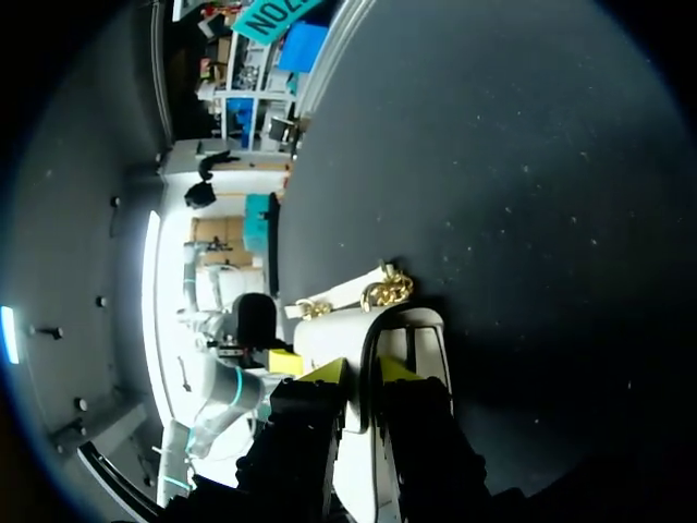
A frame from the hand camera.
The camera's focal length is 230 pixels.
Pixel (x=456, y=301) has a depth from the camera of 0.101 m.
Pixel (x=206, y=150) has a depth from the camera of 2.682 m.
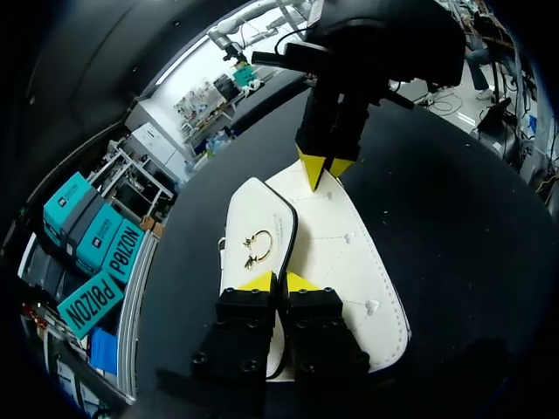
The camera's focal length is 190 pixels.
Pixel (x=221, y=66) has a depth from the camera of 3.725 m.
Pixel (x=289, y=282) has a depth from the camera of 0.102 m.
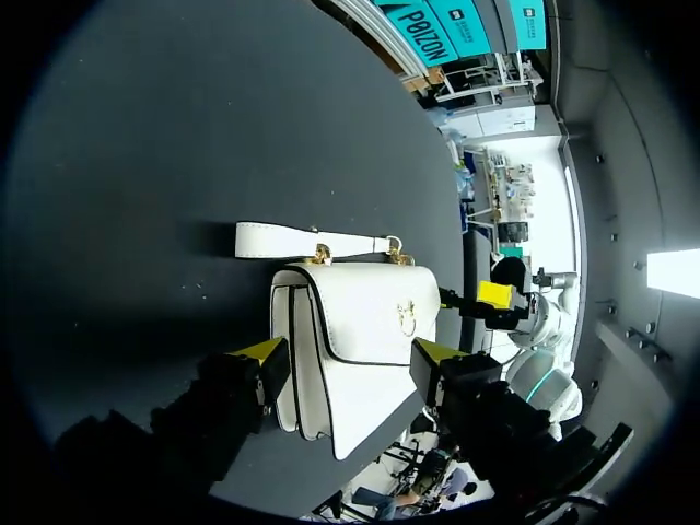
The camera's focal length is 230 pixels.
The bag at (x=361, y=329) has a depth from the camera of 0.153 m.
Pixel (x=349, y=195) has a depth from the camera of 0.233 m.
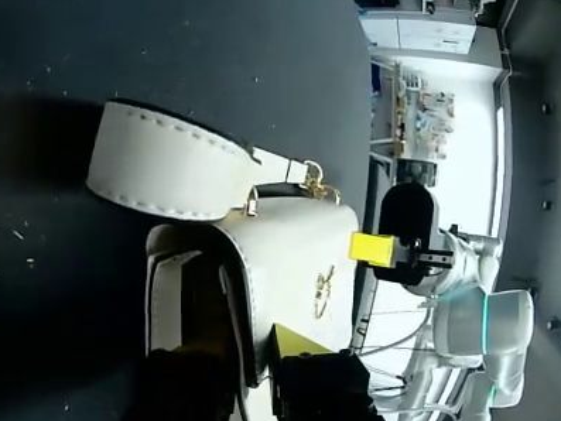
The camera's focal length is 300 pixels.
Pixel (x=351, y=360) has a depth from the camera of 0.082 m.
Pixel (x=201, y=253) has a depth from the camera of 0.102 m.
